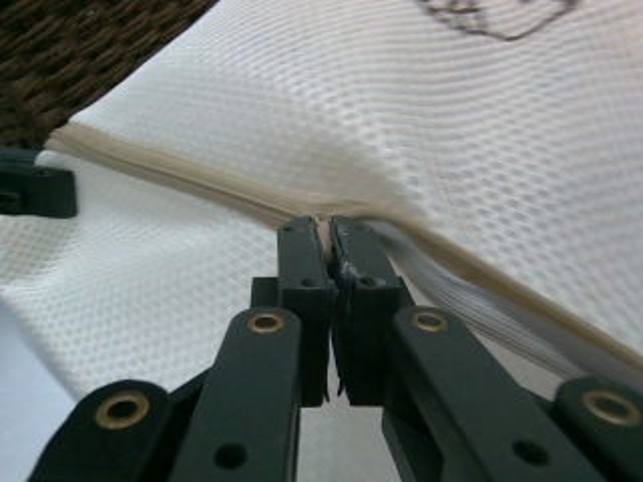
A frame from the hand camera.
Seen from the camera, point (296, 113) lies at a depth of 6 inches.
Point (91, 356) lies at roughly 6 inches from the camera.
The segment joining point (457, 73) and point (296, 113) has a length of 2 inches.
